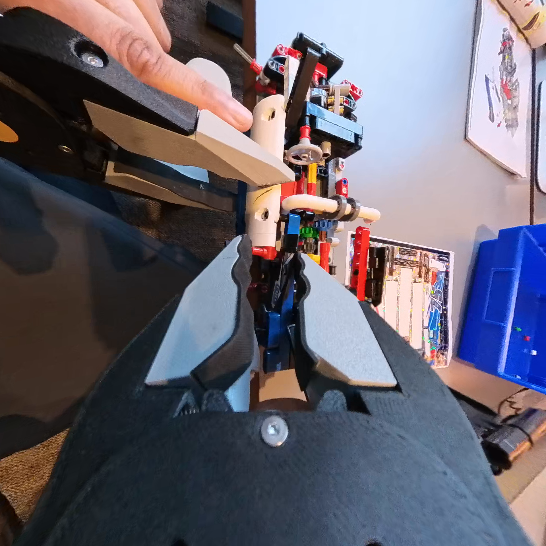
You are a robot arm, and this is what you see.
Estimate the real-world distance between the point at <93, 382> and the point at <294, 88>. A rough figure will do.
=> ~12 inches.
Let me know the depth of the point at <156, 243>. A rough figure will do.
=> ~11 inches.
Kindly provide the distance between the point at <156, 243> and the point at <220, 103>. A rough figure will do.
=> ~9 inches.
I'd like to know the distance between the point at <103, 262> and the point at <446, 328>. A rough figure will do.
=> ~17 inches.
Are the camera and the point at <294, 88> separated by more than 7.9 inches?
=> No.
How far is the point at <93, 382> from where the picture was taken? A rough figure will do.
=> ~9 inches.
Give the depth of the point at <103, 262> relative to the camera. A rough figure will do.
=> ~10 inches.
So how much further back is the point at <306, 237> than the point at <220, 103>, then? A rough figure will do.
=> ~2 inches.
